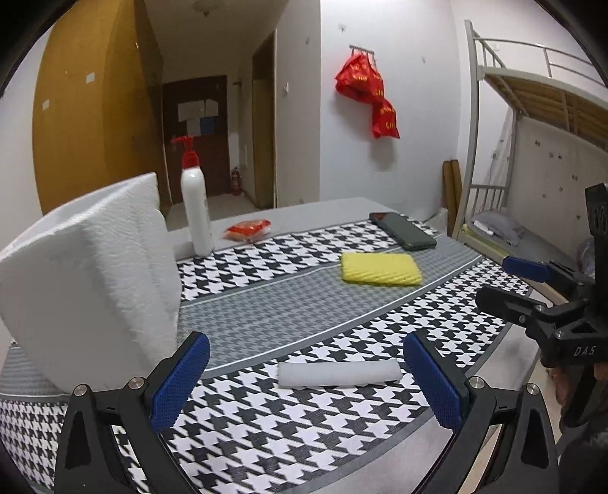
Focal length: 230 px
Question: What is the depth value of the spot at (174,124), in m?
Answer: It's about 2.702 metres away.

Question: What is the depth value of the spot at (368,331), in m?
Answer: It's about 0.235 metres away.

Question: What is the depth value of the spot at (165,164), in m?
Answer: It's about 2.939 metres away.

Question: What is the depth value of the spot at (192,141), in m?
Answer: It's about 0.298 metres away.

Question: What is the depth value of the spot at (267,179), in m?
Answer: It's about 2.749 metres away.

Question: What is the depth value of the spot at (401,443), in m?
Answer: It's about 0.129 metres away.

